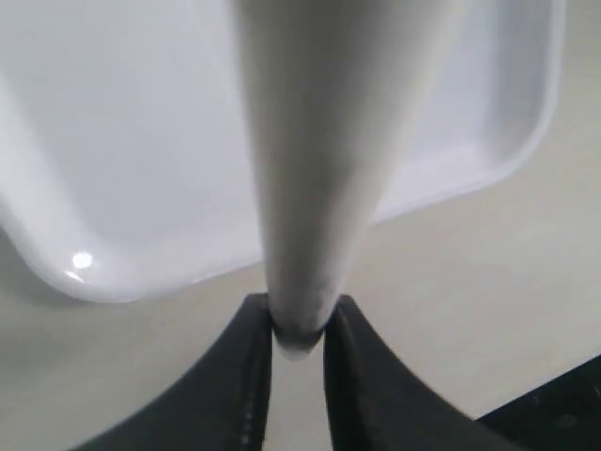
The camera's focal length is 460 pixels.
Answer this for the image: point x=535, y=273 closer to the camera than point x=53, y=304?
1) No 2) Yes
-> 1
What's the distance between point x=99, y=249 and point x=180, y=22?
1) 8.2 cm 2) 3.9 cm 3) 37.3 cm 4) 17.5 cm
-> 1
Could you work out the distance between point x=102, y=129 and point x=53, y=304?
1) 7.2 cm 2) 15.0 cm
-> 1
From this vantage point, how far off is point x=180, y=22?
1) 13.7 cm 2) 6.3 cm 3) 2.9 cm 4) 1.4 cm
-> 1
